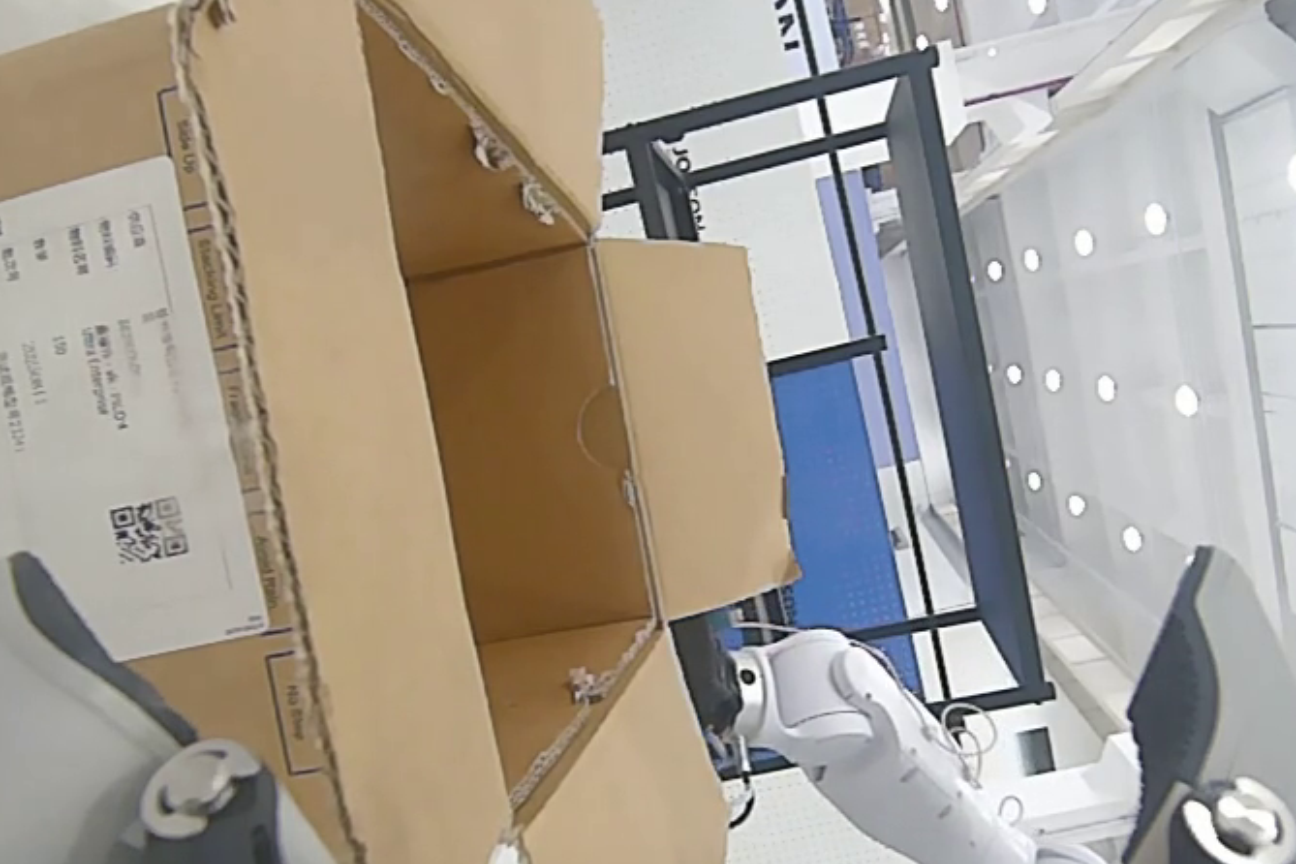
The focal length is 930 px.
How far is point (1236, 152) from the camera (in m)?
5.222
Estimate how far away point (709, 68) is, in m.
3.063
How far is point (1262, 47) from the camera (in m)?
4.904
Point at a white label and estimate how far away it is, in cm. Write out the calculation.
Location: (74, 314)
Endpoints: (47, 188), (145, 656)
Size in the image = √((145 - 47)² + (656 - 188)²) = 478 px
Actual size ≈ 12.8 cm
Depth = focal length · actual size / size in the image = 930 · 12.8 / 478 = 24.9 cm
